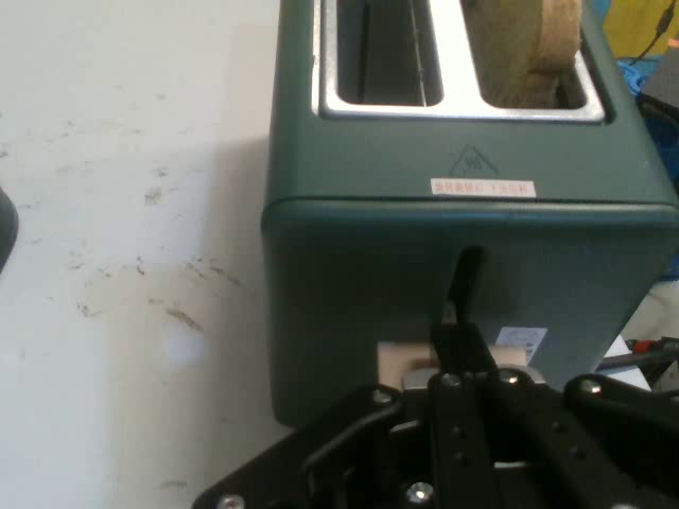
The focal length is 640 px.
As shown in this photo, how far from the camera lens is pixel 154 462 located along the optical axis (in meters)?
0.289

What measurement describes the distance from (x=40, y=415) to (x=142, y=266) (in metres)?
0.093

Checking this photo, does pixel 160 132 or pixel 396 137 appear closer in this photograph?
pixel 396 137

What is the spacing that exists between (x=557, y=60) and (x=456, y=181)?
69 mm

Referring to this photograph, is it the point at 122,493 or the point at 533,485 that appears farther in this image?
the point at 122,493

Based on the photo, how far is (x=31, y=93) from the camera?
443mm

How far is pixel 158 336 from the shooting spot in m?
0.329

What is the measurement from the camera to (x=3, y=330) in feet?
1.075

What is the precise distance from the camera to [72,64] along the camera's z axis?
18.27 inches

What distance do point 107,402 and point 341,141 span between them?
188 mm

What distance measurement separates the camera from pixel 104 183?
15.49 inches

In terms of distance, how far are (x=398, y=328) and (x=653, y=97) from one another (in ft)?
2.258

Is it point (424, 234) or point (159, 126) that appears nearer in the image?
point (424, 234)

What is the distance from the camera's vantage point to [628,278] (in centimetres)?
20.3

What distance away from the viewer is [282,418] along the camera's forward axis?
290 mm

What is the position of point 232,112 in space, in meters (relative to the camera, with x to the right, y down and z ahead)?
(-0.073, -0.097, 0.440)

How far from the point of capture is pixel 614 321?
0.223 meters

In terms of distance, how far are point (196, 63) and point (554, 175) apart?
348 mm

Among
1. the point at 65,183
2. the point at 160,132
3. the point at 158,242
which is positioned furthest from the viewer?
the point at 160,132

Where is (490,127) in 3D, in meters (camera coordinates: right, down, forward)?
(0.047, -0.040, 0.202)

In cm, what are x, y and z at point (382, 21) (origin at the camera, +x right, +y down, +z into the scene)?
(2.1, -11.5, 32.0)

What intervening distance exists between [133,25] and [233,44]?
80 millimetres

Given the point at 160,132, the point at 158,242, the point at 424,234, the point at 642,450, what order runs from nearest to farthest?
1. the point at 642,450
2. the point at 424,234
3. the point at 158,242
4. the point at 160,132
